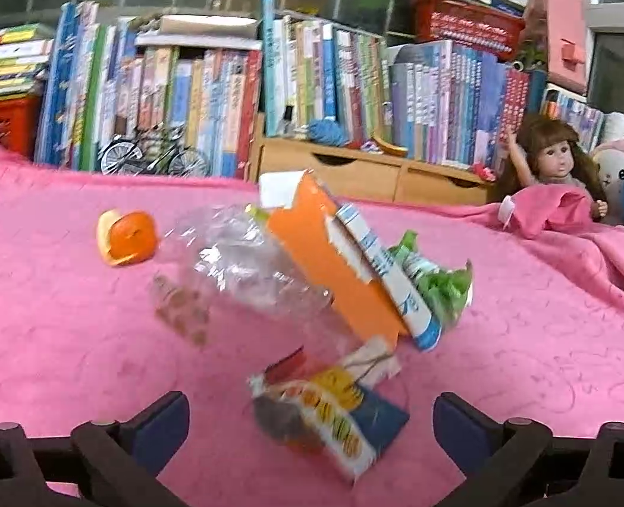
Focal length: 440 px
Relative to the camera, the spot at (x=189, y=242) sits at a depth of 28.4cm.
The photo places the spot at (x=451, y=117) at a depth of 75.7cm.
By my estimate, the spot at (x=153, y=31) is 62.9cm from the camera.
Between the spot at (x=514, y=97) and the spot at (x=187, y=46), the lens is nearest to the spot at (x=187, y=46).
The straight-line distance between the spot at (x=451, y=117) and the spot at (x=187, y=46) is 47.2cm.
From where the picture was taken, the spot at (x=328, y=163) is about 72.5cm away.
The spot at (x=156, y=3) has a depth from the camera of 83.7cm.
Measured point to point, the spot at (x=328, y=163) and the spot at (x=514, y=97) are 39.6cm apart.
